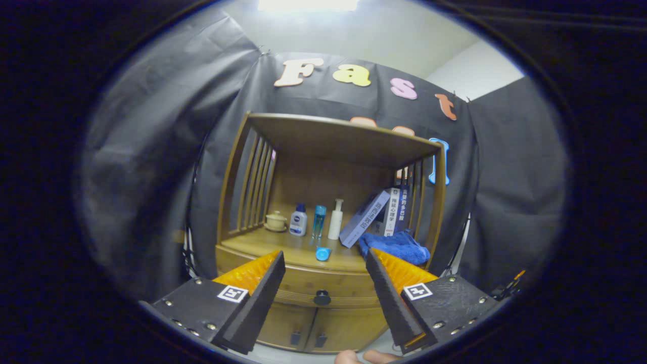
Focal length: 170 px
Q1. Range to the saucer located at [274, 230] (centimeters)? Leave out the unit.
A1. 58.1

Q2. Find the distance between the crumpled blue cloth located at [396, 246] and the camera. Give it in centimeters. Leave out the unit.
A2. 36.9

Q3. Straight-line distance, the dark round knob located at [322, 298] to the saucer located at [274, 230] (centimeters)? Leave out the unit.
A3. 36.3

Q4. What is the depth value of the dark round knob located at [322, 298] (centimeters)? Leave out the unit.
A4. 28.4

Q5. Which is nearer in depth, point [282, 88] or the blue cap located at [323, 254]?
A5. blue cap located at [323, 254]

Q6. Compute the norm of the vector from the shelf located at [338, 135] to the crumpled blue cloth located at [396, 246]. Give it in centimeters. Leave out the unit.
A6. 37.2

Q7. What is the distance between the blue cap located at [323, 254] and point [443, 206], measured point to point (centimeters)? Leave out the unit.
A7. 33.0

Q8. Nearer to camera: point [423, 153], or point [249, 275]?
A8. point [249, 275]

